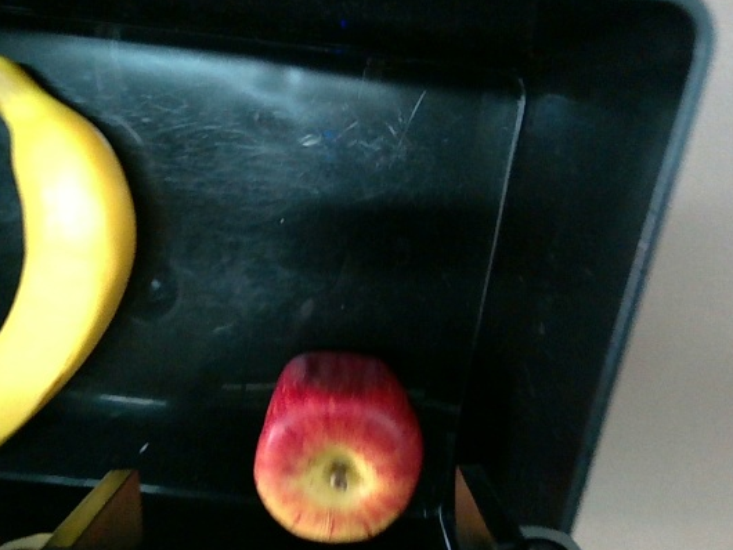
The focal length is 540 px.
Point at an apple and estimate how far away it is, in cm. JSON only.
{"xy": [338, 463], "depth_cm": 19.6}
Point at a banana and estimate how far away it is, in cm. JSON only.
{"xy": [79, 228], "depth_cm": 19.9}
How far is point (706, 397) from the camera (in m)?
0.255
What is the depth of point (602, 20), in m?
0.135
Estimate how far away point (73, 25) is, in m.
0.209
